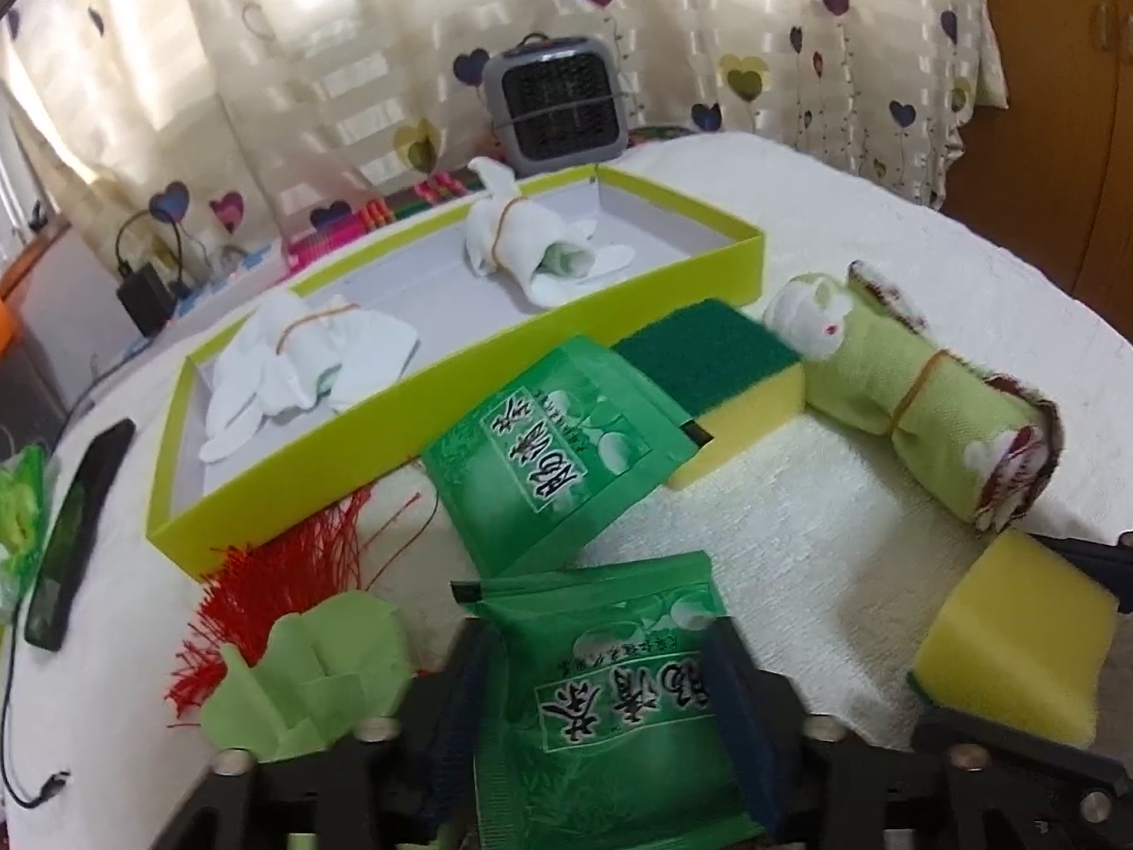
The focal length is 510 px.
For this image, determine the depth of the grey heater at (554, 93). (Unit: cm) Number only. 33.8
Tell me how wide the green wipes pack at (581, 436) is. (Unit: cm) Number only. 7.2
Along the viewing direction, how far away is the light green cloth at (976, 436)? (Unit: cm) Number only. 11.1
